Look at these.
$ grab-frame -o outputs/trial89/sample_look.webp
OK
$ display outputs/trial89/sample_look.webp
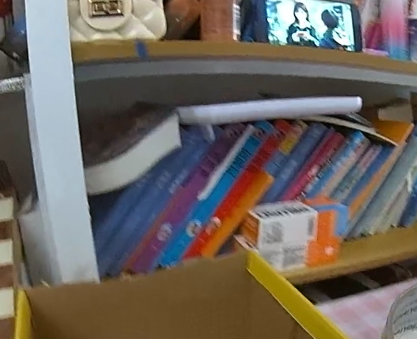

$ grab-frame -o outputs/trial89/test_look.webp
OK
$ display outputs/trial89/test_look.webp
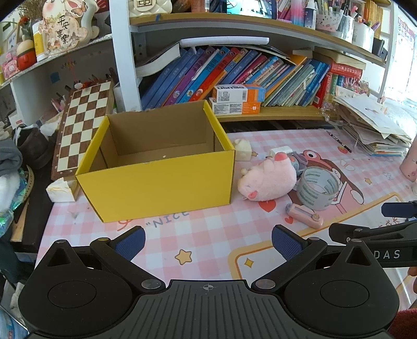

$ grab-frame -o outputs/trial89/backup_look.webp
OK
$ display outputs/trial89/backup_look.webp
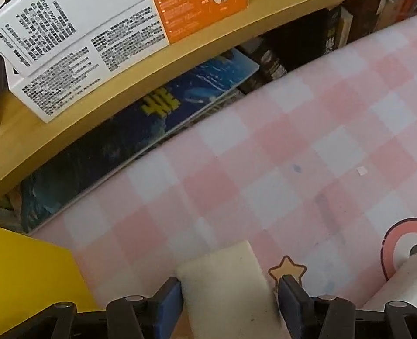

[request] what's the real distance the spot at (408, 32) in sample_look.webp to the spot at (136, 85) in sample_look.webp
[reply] Roughly 17.1 in
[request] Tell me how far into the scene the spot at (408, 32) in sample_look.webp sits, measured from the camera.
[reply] Roughly 21.1 in
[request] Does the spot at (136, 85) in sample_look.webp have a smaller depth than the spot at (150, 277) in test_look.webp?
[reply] Nope
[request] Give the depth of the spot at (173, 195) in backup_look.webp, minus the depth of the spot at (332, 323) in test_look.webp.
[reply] 6.2 in
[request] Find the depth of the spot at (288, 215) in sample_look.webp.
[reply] Roughly 20.0 in
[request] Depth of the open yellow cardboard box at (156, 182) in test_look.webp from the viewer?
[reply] Roughly 10.9 in
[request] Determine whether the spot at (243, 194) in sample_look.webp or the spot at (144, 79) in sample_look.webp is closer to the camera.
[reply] The spot at (243, 194) in sample_look.webp
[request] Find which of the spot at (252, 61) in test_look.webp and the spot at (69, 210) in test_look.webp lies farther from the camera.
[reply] The spot at (252, 61) in test_look.webp
